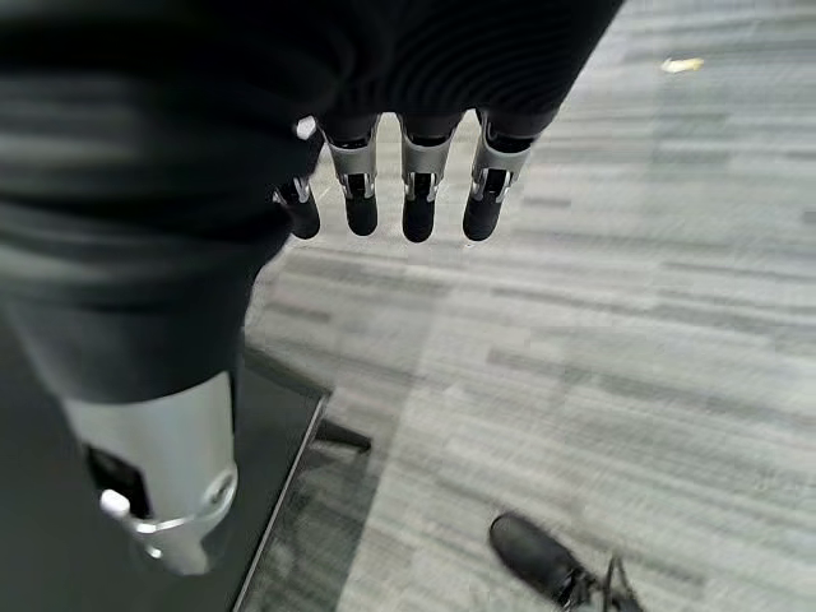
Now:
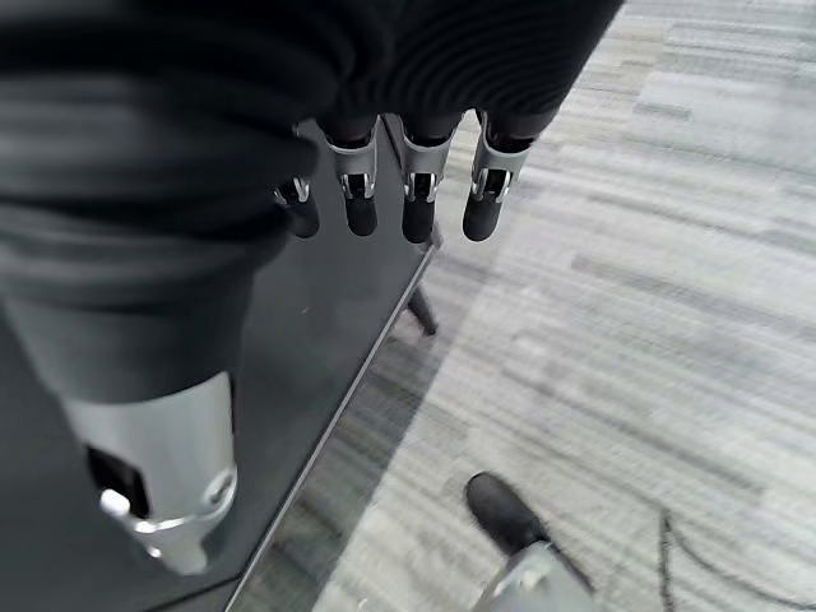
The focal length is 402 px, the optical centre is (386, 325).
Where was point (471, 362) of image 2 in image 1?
[407, 476]
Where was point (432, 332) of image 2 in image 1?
[367, 446]
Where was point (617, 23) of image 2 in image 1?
hidden
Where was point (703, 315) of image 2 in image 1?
[613, 398]
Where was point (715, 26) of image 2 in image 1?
[581, 117]
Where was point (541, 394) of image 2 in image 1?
[477, 502]
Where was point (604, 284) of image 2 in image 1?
[520, 376]
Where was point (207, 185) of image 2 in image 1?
on the gripper
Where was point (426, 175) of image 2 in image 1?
on the gripper
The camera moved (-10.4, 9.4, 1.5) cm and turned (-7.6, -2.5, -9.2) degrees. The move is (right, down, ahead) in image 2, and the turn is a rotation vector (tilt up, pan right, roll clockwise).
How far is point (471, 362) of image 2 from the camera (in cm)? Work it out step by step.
In image 1: (407, 476)
Lens distortion: small
With the camera's turn undone = (407, 476) rotated by (7.6, 2.5, 9.2) degrees = (404, 421)
Parallax in x = 404 - 471 = -67 px
Pixels from centre = 404 - 386 = 18 px
Depth = (focal length * move right - pixels from centre * move ahead) / parallax = (402 * (-10.4) - 18 * 1.5) / (-67) = (-4180.8 - 27) / (-67) = -4207.8 / (-67) = 62.8 cm
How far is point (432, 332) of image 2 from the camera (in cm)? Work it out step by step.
In image 1: (367, 446)
Lens distortion: small
With the camera's turn undone = (367, 446) rotated by (7.6, 2.5, 9.2) degrees = (371, 387)
Parallax in x = 371 - 432 = -61 px
Pixels from centre = 371 - 386 = -15 px
Depth = (focal length * move right - pixels from centre * move ahead) / parallax = (402 * (-10.4) - (-15) * 1.5) / (-61) = (-4180.8 - (-22.5)) / (-61) = -4158.3 / (-61) = 68.2 cm
